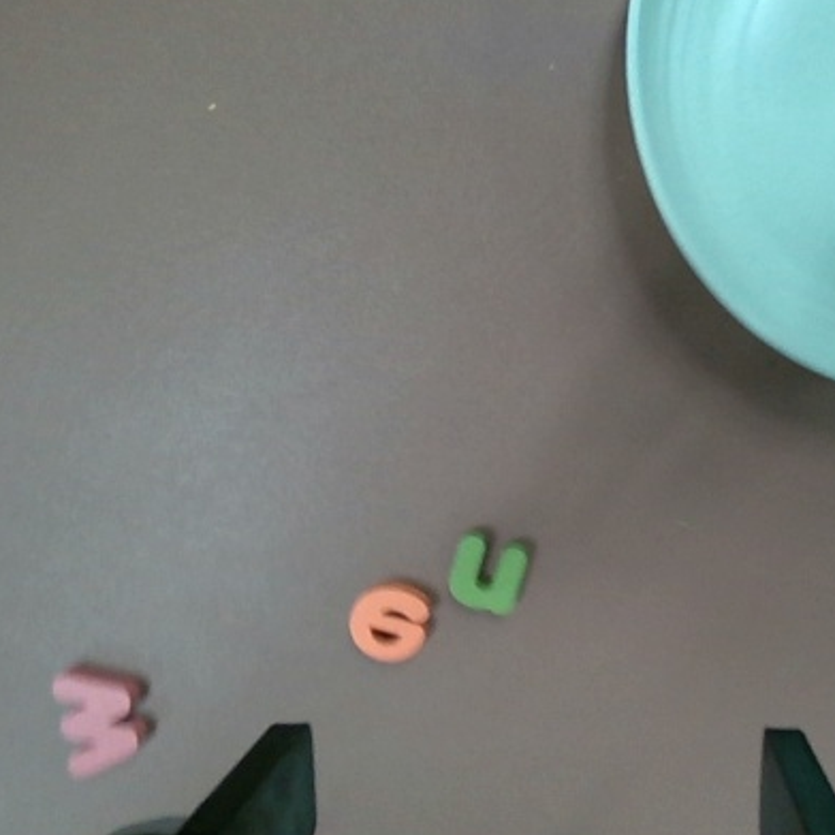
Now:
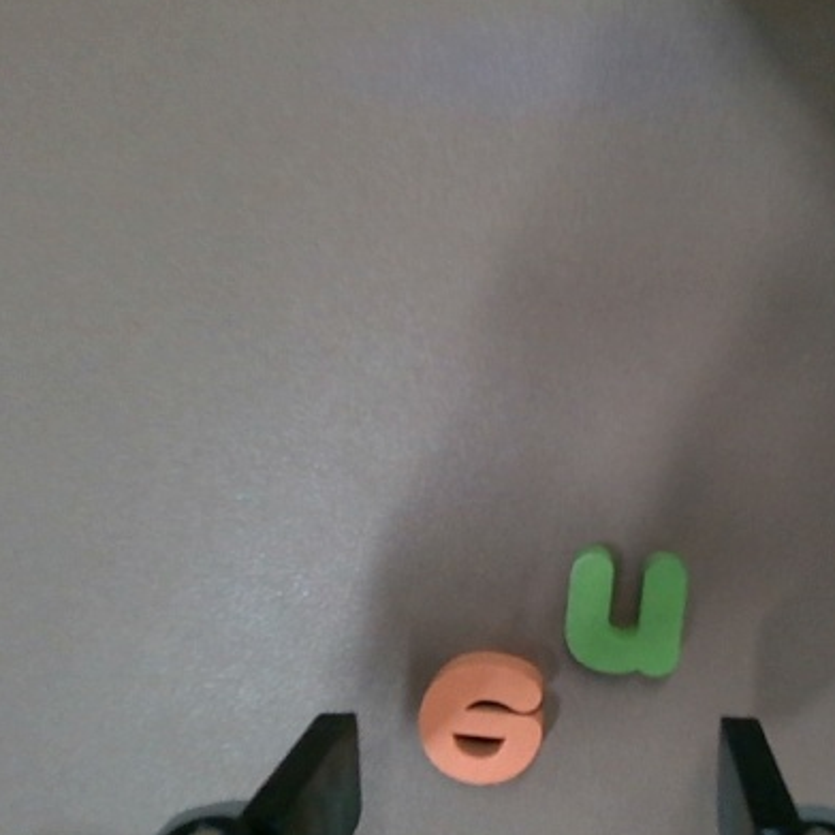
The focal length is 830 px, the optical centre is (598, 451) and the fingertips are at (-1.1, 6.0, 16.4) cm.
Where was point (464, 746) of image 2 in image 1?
[375, 637]
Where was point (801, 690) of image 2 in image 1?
[587, 636]
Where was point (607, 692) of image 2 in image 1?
[469, 620]
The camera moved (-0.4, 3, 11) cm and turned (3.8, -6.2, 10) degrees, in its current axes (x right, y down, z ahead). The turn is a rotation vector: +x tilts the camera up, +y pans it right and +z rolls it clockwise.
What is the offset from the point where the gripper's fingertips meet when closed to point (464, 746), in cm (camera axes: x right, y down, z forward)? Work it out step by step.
Same point in image 1: (375, 637)
Lens distortion: small
With the camera's turn undone = (375, 637) rotated by (-3.8, 6.2, -10) degrees = (505, 719)
Disparity in x = 505 - 464 = 41 px
Pixels from centre = 505 - 598 = -93 px
Depth = (focal length * move right - pixels from centre * move ahead) / disparity = (830 * (-0.4) - (-93) * 11) / 41 = (-332 - (-1023)) / 41 = 691 / 41 = 16.9 cm
Right of the camera = (x - centre x) * depth / focal length = (464 - 598) * 16.9 / 830 = -2.7 cm
Down from the camera = (y - centre y) * depth / focal length = (746 - 451) * 16.9 / 830 = 6.0 cm
From the fingertips = (right, down, depth) - fingertips = (-2.7, 6.0, 16.9) - (-1.1, 6.0, 16.4) = (-1.6, 0.0, 0.5) cm
Between the fingers? yes
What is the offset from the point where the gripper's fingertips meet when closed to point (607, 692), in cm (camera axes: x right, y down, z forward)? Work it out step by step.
Same point in image 1: (469, 620)
Lens distortion: small, but the point shifts too little to triangulate reliably
Estimated depth ~ 17.4 cm
Right of the camera = (x - centre x) * depth / focal length = (607 - 598) * 17.4 / 830 = 0.2 cm
Down from the camera = (y - centre y) * depth / focal length = (692 - 451) * 17.4 / 830 = 5.1 cm
From the fingertips = (right, down, depth) - fingertips = (0.2, 5.1, 17.4) - (-1.1, 6.0, 16.4) = (1.3, -0.9, 1.0) cm
Between the fingers? maybe
